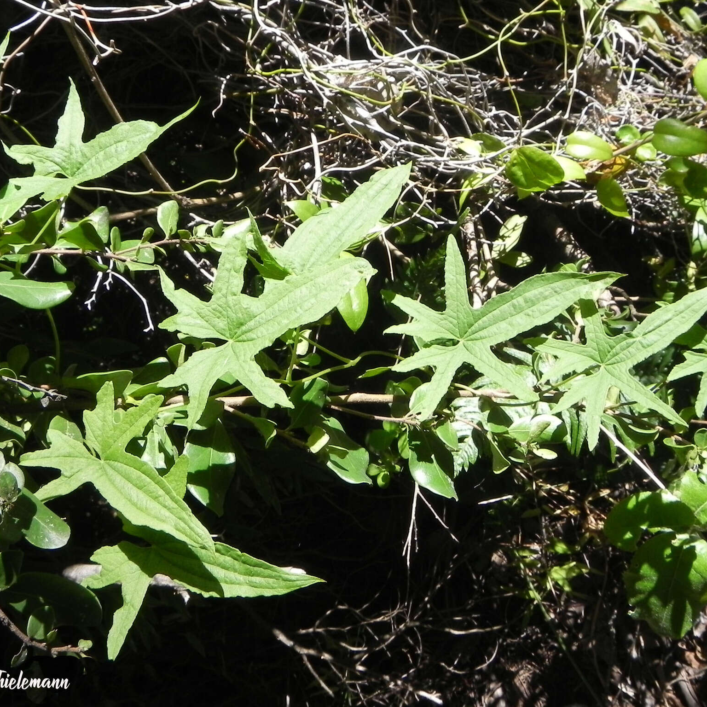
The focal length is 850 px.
**how wide the brown branch at (353, 399) is, in meters?**
0.004 m

